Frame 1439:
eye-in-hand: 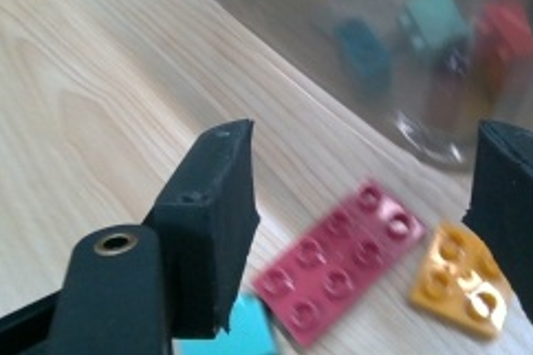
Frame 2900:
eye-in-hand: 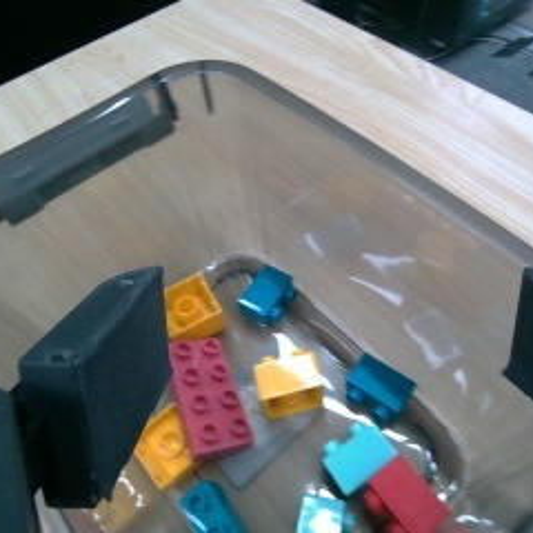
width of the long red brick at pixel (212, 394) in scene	3.0 centimetres
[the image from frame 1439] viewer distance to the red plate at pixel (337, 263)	17.8 centimetres
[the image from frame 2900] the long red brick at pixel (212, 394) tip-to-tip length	6.4 centimetres
